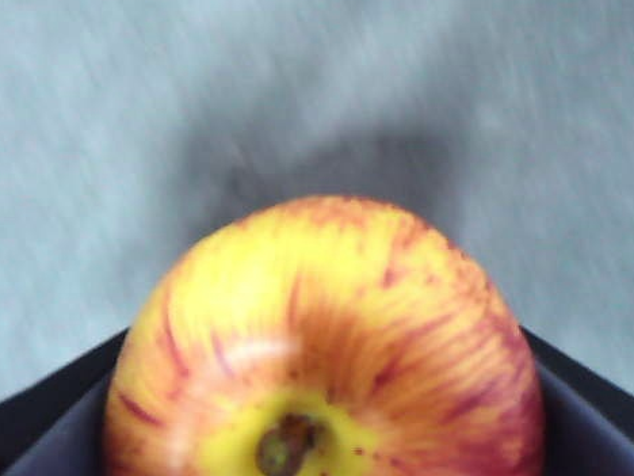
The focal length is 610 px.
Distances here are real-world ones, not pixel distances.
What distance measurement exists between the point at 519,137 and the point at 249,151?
0.064m

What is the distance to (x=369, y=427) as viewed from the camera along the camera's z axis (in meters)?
0.083

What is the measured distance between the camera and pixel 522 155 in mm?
145

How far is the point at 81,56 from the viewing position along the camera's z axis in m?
0.141

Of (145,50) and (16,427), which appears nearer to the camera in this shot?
(16,427)

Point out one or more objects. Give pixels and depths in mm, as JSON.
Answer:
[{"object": "apple", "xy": [324, 373], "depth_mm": 83}]

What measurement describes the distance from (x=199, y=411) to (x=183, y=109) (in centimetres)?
8.2

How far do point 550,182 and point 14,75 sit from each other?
128mm

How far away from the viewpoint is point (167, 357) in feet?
0.282

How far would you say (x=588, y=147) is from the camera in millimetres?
145

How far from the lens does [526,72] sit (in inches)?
5.63

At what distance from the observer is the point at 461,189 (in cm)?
14.6

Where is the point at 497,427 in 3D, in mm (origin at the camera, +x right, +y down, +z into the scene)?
(25, 26, 84)

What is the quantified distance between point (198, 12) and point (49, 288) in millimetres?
74

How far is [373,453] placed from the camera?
8.3 cm

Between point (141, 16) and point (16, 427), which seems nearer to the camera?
point (16, 427)

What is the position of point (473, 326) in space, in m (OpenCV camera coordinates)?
(0.022, 0.012, 0.086)
